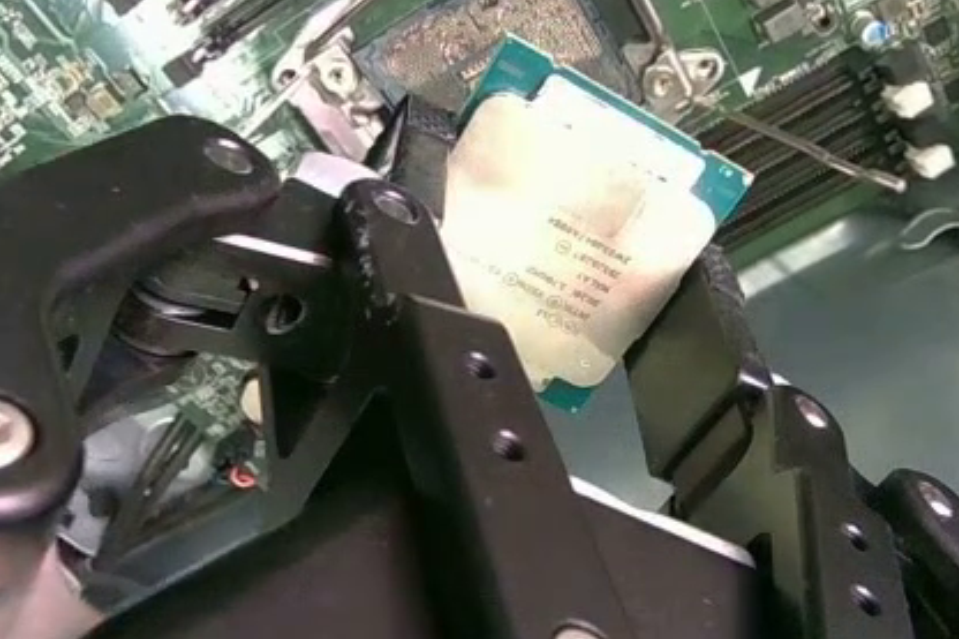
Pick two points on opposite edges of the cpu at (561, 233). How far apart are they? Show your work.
Actual size ≈ 4.2 cm
Edge pixels: (448, 167), (669, 297)
Size in pixels = √((669 − 448)² + (297 − 167)²) = 256 px
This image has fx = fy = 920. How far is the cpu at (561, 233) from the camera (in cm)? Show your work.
Depth = focal length × actual size / size in pixels = 920 × 4.2 / 256 = 15.1 cm
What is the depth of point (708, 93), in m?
0.247
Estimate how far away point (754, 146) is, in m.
0.254
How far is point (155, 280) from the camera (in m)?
0.103
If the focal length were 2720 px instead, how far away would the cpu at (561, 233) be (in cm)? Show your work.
Depth = focal length × actual size / size in pixels = 2720 × 4.2 / 256 = 44.6 cm
